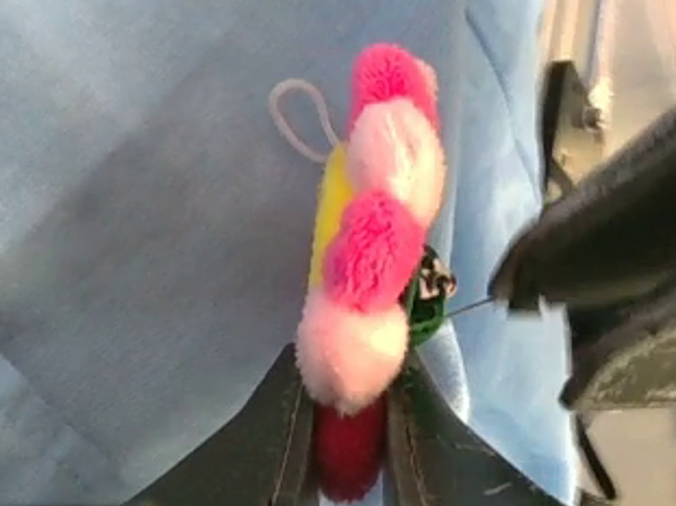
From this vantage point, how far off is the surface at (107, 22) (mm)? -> Approximately 151 mm.
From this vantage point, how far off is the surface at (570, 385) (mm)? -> Approximately 106 mm.
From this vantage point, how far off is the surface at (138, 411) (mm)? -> Approximately 157 mm.
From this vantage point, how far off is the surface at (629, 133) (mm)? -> Approximately 500 mm.
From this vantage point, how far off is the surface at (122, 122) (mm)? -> Approximately 154 mm.
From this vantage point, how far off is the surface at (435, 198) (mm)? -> Approximately 111 mm.
